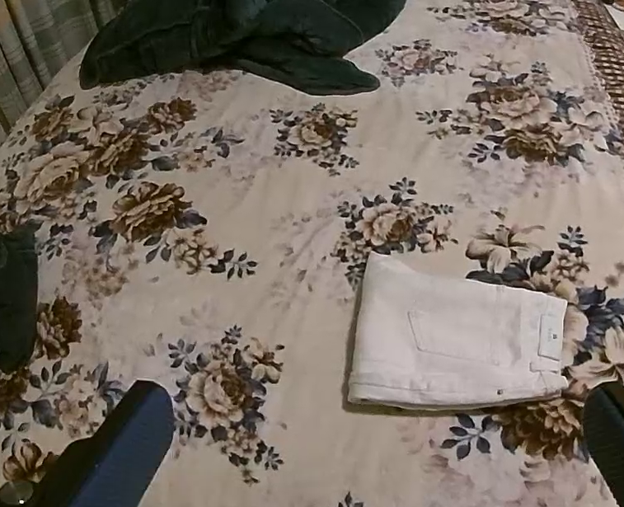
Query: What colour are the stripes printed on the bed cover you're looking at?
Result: It has flowers, not stripes.
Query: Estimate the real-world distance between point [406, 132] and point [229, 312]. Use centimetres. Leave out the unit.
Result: 54.8
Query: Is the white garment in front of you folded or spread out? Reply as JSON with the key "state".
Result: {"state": "folded"}
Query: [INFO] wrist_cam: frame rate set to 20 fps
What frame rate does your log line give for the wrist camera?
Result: The log gives a frame rate of 20 fps.
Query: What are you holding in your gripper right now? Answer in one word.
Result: Nothing
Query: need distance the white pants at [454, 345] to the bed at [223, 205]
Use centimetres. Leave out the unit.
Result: 52.4
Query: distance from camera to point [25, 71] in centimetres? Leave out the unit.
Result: 142.4
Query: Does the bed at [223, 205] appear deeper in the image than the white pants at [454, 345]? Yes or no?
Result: yes
